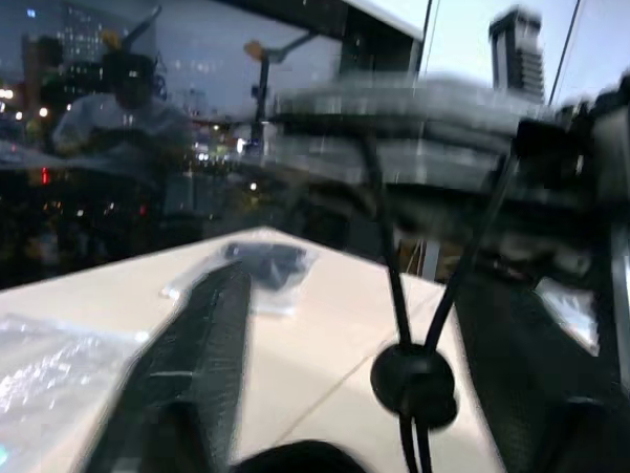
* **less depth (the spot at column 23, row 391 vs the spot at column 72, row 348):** spot at column 23, row 391
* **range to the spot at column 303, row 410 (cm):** 36.9
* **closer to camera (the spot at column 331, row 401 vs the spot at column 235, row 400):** spot at column 235, row 400
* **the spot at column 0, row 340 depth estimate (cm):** 40.3
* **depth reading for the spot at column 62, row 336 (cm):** 42.3
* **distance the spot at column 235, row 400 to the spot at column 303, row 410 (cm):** 32.3
